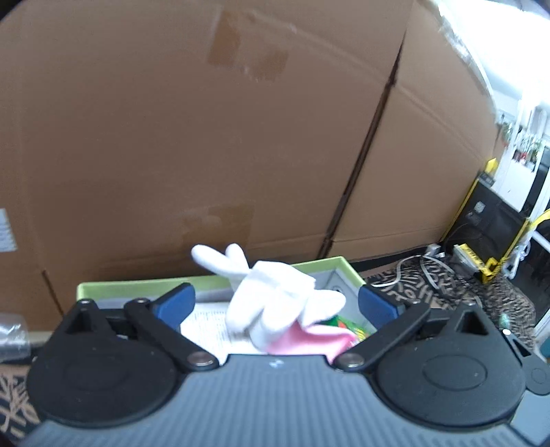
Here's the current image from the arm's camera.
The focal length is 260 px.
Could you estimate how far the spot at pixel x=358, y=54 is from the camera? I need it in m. 0.201 metres, roughly.
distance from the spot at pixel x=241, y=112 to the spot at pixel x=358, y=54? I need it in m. About 0.134 metres, straight-line.
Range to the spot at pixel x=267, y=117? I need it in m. Roughly 0.199 metres.
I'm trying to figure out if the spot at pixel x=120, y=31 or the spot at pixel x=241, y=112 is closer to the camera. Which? The spot at pixel x=120, y=31 is closer to the camera.
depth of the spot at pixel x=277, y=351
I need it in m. 0.190 metres, roughly.
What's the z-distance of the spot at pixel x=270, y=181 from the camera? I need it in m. It's 0.241 metres away.
